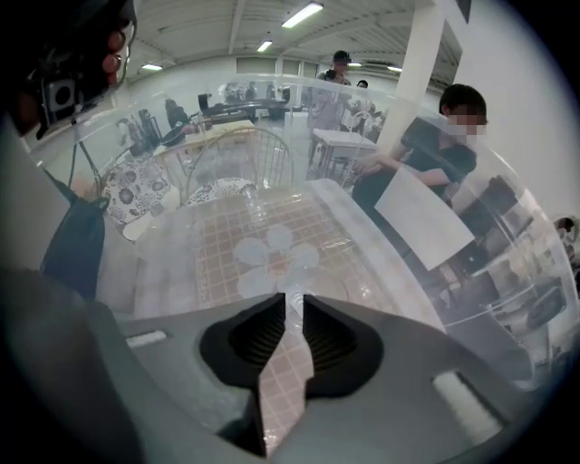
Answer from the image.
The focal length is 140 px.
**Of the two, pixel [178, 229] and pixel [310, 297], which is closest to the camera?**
Pixel [310, 297].

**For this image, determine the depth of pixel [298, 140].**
12.0 inches.

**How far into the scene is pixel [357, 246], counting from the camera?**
12.4 inches.

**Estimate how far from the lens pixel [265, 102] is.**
8.1 inches.

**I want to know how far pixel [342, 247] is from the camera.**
12.2 inches.

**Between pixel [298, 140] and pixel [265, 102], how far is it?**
4.7 inches.

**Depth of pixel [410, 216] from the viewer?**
7.2 inches.

